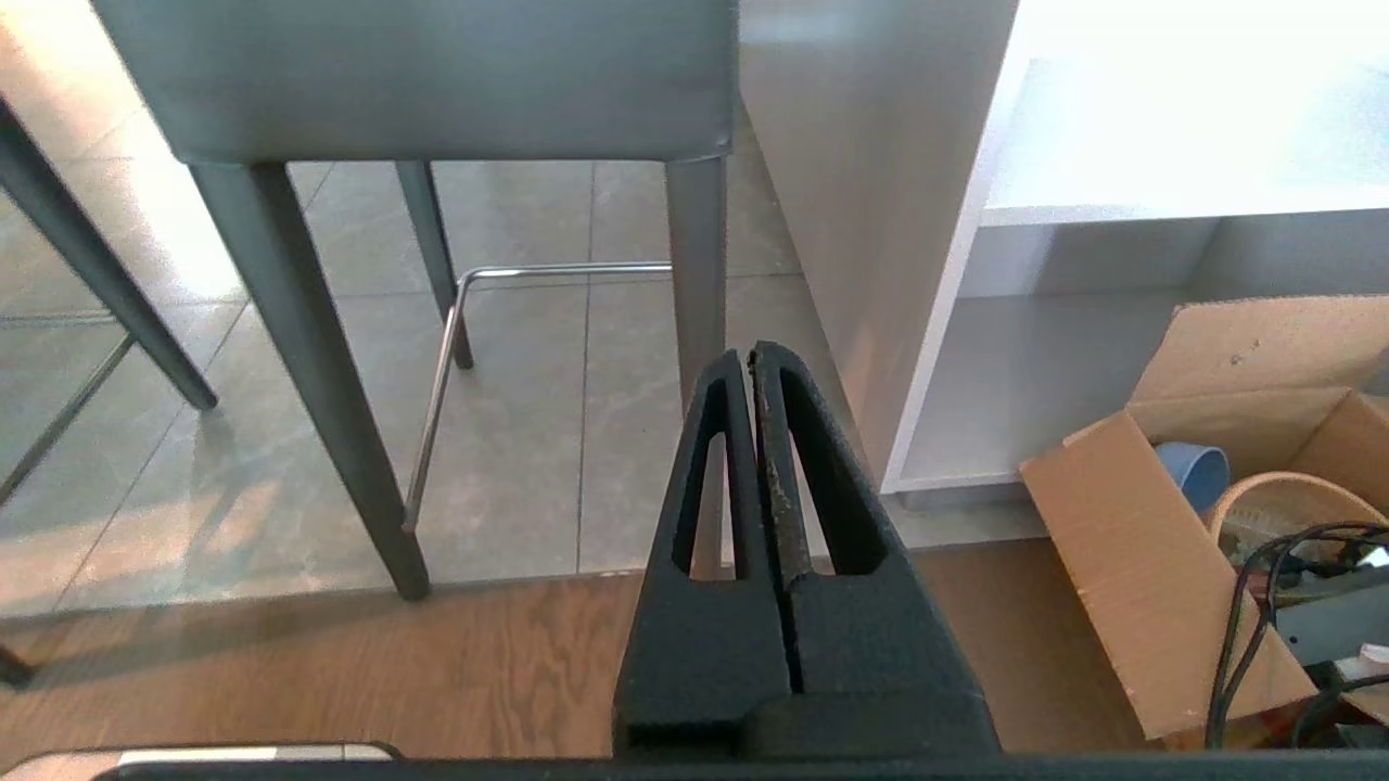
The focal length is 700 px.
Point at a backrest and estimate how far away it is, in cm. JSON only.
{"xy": [277, 79], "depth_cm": 41.8}
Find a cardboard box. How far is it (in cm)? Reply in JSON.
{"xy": [1261, 365], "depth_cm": 68.2}
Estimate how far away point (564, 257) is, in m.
1.31
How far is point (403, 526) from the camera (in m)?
0.72
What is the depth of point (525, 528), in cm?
86.8
